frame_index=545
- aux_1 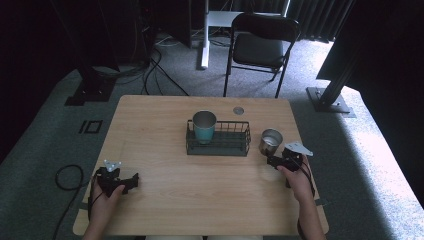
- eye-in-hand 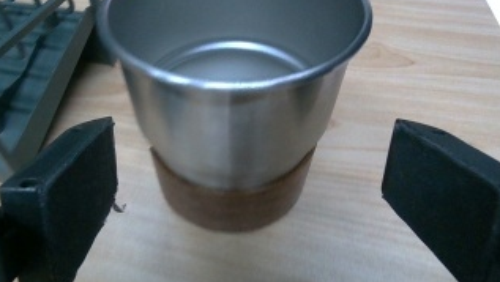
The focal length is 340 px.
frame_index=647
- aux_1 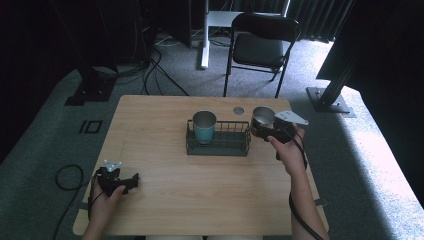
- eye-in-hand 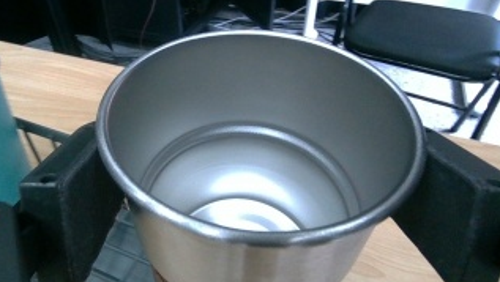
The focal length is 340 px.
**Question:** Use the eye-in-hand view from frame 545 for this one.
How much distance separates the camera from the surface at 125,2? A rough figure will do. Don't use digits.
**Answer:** Four inches.

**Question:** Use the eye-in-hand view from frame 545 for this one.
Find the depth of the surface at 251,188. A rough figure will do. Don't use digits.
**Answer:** Five inches.

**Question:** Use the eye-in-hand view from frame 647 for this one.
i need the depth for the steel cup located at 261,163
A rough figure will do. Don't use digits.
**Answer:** Five inches.

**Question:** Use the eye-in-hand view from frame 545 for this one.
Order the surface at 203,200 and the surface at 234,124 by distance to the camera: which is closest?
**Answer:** The surface at 234,124.

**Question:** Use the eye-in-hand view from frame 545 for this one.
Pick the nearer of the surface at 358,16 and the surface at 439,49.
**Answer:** The surface at 358,16.

